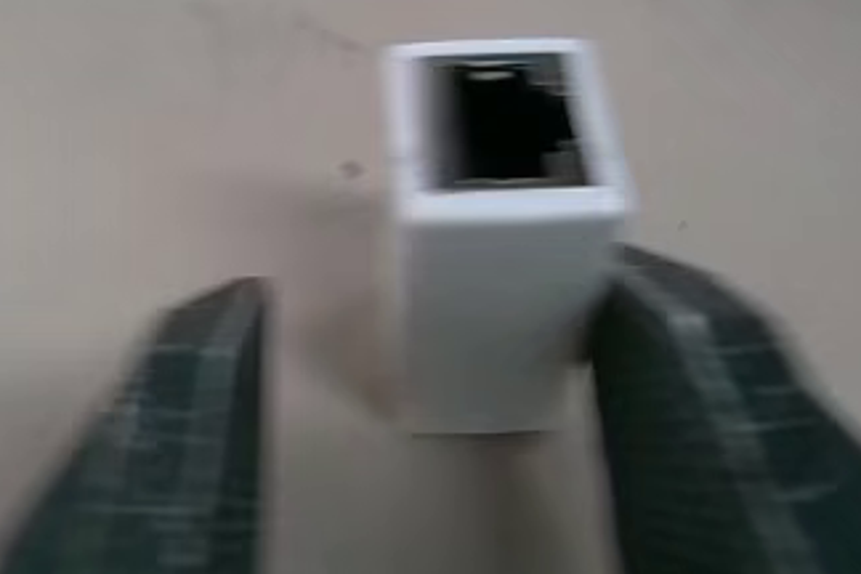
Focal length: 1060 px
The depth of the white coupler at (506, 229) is 3 inches.
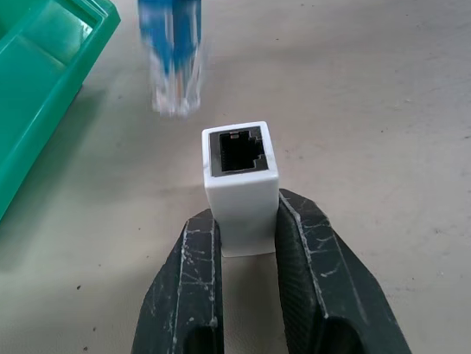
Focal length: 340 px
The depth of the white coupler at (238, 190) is 3 inches.
